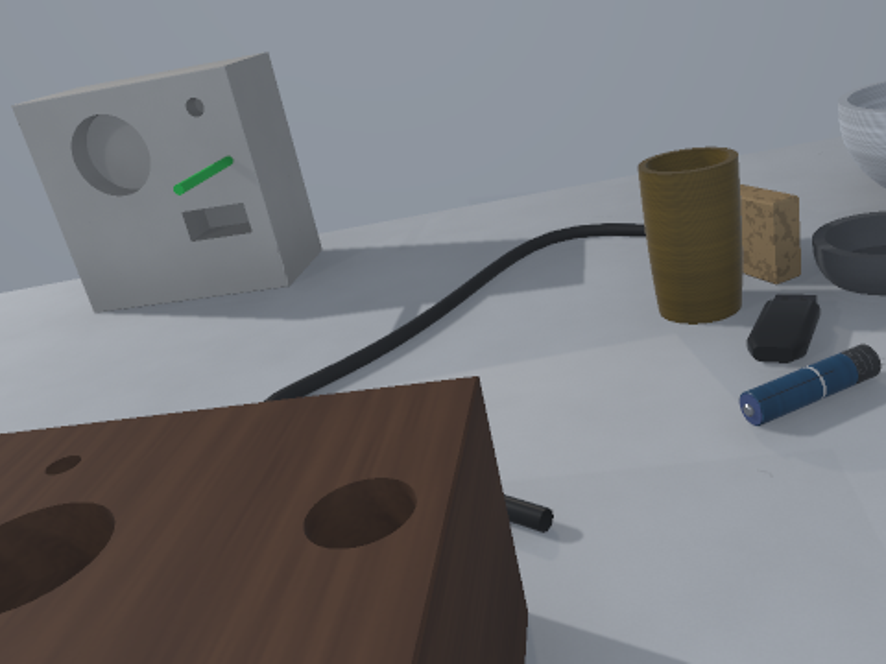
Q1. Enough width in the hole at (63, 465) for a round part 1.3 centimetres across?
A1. no

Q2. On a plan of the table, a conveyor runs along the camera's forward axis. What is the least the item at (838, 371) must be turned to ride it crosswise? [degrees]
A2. 21°

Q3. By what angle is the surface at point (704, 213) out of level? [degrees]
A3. 89°

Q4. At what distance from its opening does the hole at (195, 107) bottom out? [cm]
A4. 1.0 centimetres

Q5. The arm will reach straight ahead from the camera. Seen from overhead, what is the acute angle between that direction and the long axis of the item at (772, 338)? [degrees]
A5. 36°

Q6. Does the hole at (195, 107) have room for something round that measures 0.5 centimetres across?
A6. yes

